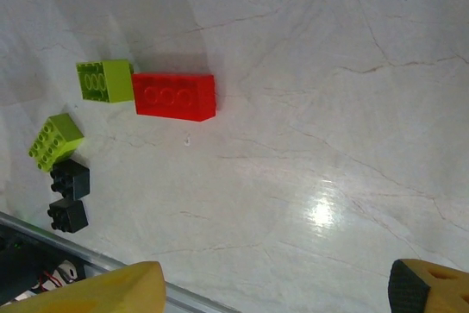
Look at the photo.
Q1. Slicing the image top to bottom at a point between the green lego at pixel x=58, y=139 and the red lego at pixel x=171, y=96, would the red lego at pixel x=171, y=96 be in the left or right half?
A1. right

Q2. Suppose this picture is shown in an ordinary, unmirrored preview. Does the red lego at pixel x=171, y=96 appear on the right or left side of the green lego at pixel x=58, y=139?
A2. right

